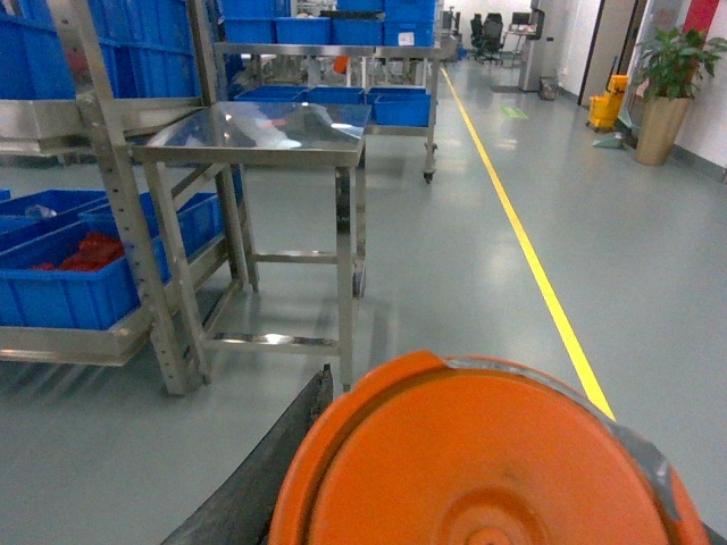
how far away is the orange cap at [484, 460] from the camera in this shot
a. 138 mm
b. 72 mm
b
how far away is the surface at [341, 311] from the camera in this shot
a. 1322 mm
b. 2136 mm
a
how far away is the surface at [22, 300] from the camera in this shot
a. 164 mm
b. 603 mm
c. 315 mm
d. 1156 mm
d
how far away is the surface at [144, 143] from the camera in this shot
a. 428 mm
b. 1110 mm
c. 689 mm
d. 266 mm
b
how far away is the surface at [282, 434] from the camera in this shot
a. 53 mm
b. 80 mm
b
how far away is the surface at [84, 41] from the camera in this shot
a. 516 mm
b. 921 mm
b
